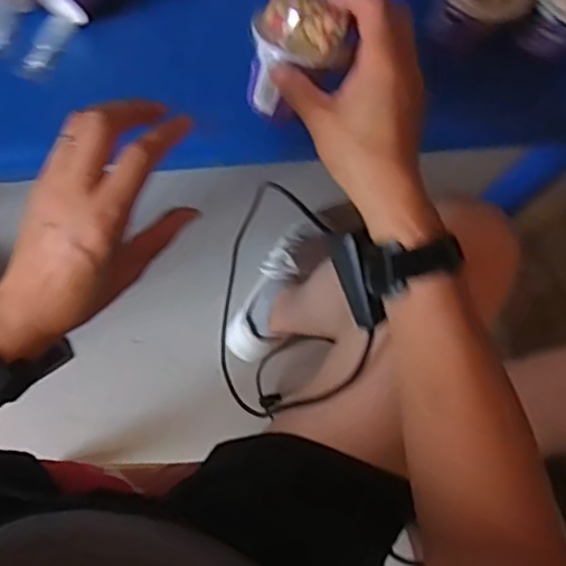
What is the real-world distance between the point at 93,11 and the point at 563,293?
2.169ft

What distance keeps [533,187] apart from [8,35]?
668mm

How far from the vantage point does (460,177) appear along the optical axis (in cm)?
100.9

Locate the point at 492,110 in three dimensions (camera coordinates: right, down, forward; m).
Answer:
(0.206, -0.173, 0.676)

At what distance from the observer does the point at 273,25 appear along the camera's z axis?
0.43 metres

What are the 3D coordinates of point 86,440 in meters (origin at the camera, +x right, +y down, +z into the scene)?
(-0.295, 0.237, 0.918)

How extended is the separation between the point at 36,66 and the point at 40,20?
0.04 m

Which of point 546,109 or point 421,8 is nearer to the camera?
point 421,8

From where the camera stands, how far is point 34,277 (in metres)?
0.34

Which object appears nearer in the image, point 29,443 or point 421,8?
point 421,8

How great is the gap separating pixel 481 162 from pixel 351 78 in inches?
25.07

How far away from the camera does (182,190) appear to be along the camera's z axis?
931mm

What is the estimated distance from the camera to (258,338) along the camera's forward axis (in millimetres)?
875

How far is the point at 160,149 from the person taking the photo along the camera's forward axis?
13.76 inches

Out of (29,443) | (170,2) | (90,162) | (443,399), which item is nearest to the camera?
(90,162)

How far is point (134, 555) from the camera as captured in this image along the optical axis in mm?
411

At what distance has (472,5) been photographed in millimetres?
515

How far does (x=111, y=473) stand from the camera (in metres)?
0.59

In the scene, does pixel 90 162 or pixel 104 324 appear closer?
pixel 90 162

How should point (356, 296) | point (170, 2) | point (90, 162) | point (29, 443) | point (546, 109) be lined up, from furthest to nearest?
point (29, 443)
point (546, 109)
point (170, 2)
point (356, 296)
point (90, 162)

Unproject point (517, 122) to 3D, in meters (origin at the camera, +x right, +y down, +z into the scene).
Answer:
(0.228, -0.159, 0.672)

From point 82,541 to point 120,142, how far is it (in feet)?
0.87

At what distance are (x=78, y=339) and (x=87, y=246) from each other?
64.3 cm
